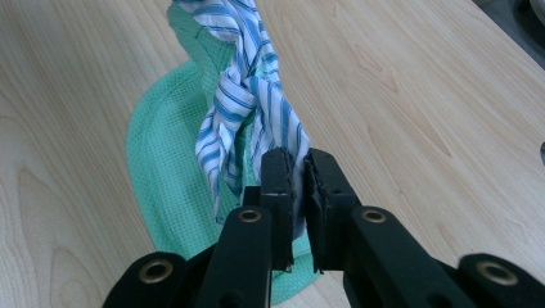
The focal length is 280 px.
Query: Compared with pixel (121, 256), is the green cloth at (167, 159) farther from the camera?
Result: Yes.
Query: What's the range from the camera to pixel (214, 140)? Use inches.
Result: 4.3
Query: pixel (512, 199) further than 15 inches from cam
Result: No.
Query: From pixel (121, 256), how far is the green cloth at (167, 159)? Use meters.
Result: 0.064
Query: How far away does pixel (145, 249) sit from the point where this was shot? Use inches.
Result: 6.6
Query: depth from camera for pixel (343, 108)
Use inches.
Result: 9.2
